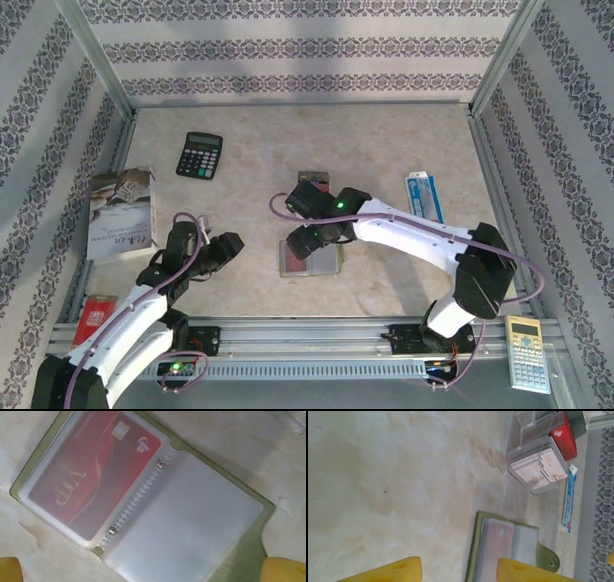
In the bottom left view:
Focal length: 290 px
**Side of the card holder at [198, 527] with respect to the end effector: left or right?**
right

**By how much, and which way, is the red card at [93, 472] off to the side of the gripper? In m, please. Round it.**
0.03 m left

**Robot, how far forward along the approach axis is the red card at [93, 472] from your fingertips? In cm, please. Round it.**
10 cm

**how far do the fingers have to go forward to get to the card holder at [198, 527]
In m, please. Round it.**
0.08 m

